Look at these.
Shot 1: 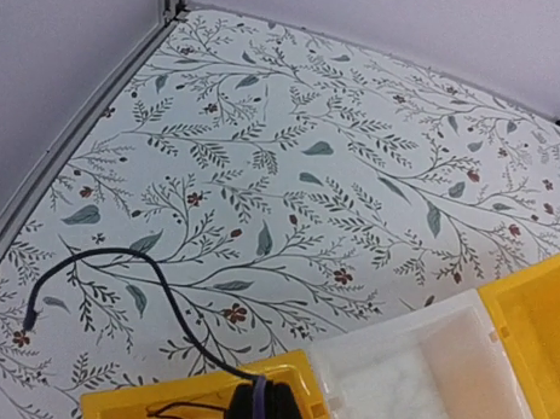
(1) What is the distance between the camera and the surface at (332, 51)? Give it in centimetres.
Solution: 49.9 cm
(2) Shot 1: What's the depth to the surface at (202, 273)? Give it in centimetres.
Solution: 30.9 cm
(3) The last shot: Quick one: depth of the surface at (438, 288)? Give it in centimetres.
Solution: 33.1 cm
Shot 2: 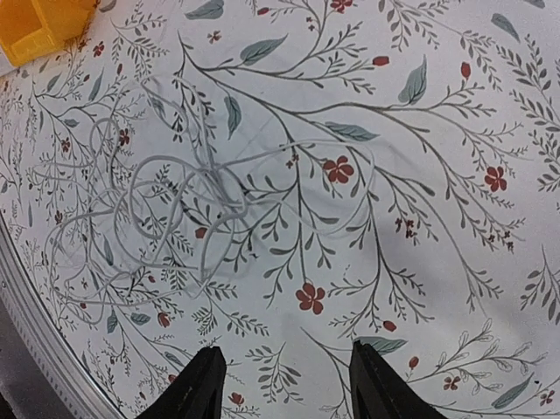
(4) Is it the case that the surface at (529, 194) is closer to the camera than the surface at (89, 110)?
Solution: Yes
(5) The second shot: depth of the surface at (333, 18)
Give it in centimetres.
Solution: 15.5 cm
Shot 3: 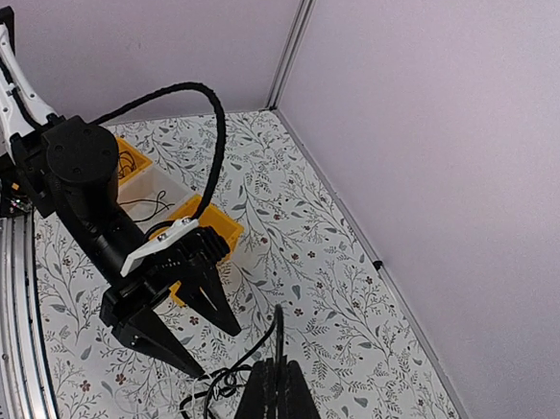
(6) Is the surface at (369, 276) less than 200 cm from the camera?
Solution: Yes
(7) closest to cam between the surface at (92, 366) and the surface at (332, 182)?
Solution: The surface at (92, 366)
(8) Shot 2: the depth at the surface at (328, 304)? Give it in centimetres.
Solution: 16.6 cm
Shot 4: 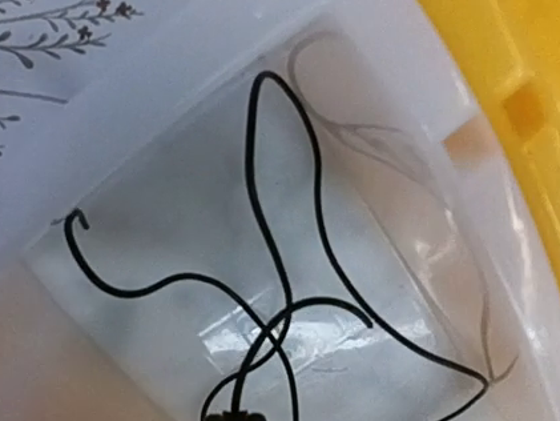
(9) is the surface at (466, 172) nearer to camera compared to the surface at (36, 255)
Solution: Yes
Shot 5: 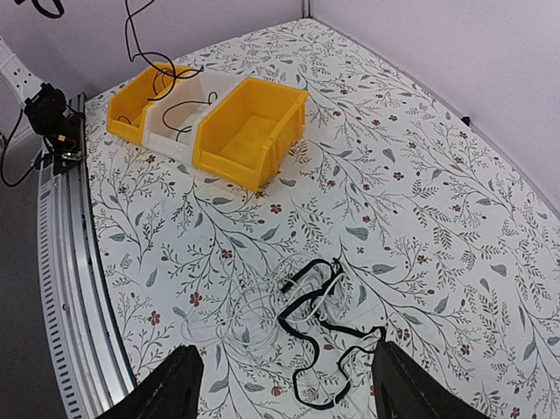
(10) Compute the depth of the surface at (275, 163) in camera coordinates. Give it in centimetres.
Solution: 43.3 cm
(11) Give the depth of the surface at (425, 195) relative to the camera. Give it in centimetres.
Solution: 42.4 cm
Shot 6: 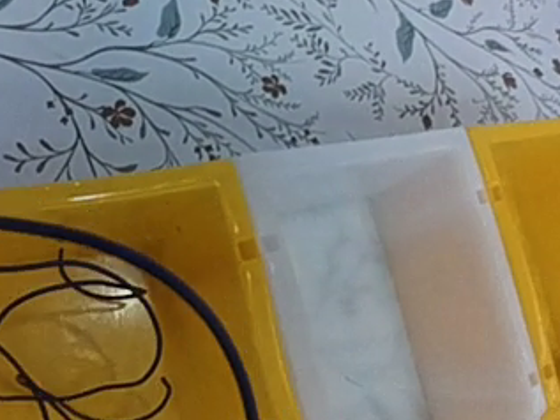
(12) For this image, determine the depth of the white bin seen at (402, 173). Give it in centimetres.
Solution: 27.7 cm
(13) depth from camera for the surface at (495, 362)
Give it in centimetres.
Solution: 26.9 cm
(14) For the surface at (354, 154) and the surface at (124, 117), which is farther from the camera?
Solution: The surface at (124, 117)
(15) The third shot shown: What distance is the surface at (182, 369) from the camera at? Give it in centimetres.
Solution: 24.8 cm
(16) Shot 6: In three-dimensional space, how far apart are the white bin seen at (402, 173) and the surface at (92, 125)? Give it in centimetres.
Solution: 15.0 cm
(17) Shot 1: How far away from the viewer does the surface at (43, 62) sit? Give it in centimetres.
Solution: 33.8 cm
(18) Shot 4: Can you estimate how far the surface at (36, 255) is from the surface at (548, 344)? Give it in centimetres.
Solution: 13.7 cm
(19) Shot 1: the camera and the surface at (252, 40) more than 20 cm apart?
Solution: Yes
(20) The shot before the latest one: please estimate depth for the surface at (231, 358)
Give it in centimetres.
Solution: 32.0 cm
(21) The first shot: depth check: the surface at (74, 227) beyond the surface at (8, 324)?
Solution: Yes
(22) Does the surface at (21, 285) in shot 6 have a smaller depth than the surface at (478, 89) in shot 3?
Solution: Yes
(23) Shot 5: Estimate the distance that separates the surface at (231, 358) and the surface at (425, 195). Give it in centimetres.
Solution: 36.0 cm
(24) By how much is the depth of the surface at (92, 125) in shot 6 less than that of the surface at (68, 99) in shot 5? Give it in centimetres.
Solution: 38.7 cm
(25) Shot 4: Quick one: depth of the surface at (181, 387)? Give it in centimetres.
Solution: 14.6 cm
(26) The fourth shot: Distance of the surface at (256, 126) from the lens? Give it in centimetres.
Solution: 12.7 cm
